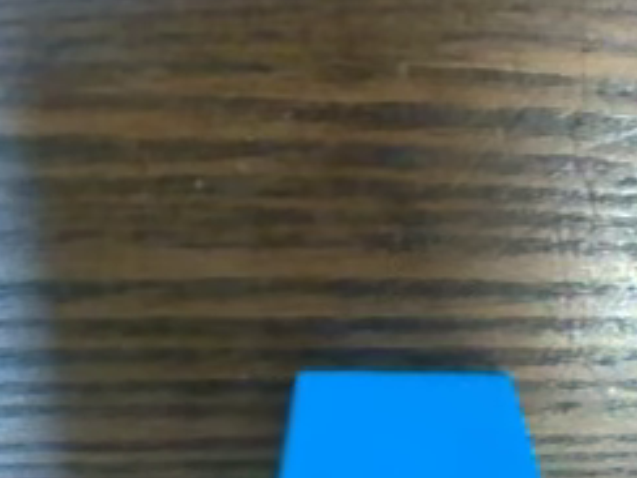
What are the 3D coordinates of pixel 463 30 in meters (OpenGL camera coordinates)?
(0.015, 0.022, -0.088)

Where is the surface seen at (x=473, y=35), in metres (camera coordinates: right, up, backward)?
(0.016, 0.021, -0.089)

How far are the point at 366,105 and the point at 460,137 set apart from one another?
1.1cm

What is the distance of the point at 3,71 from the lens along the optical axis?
9.3cm

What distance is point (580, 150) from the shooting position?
0.09 meters

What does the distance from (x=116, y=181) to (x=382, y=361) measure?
37mm

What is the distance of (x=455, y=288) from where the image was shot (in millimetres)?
97

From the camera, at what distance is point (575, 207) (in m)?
0.09

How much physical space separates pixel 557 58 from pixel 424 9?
0.049 ft

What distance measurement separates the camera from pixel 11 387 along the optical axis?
0.10 meters

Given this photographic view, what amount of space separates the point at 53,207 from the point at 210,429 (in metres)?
0.03

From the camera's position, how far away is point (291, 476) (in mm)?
82

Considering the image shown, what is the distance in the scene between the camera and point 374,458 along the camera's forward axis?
0.08 metres

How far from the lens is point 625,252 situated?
9.4 cm

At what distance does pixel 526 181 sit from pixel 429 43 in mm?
18

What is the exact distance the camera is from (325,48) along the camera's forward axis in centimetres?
9.0

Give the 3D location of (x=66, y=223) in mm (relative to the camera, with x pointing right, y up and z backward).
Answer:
(-28, 2, -97)

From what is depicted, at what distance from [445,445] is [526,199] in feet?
0.09
